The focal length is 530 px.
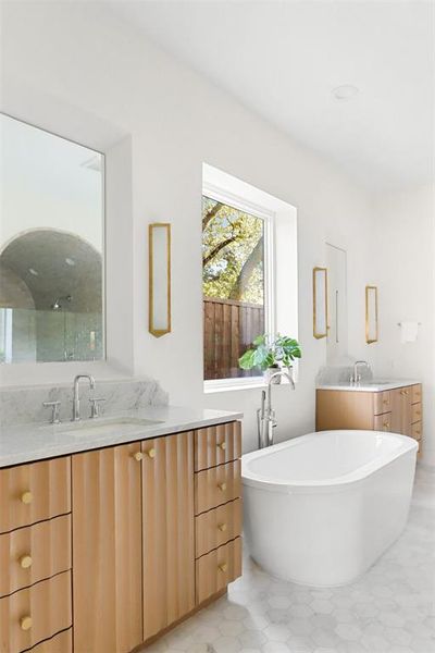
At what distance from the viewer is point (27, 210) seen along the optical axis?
2.46 meters

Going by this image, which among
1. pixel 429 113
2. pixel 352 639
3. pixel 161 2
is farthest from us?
pixel 429 113

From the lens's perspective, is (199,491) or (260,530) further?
(260,530)

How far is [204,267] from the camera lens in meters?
3.56

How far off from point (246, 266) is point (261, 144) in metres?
0.89

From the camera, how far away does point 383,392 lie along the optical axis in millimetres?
4258

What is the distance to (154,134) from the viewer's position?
280 centimetres

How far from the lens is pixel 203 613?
7.38 feet

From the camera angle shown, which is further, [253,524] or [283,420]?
[283,420]

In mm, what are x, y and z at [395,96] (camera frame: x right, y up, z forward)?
(1151, 1489, 3406)

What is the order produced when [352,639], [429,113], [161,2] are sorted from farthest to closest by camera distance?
[429,113]
[161,2]
[352,639]

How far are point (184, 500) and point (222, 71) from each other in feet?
7.81

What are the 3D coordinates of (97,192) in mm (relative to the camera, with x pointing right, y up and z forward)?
(-633, 708, 2773)

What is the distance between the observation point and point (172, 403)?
286 cm

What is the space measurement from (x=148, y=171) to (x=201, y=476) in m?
1.57

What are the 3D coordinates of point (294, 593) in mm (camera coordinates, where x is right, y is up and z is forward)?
(355, -1235, 2434)

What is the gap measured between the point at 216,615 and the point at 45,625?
887 mm

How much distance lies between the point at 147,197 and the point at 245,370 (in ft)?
5.42

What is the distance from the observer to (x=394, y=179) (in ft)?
16.7

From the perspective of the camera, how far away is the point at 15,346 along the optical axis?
7.78 feet

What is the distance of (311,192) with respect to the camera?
436cm

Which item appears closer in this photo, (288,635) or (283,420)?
(288,635)

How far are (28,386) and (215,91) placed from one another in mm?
2136
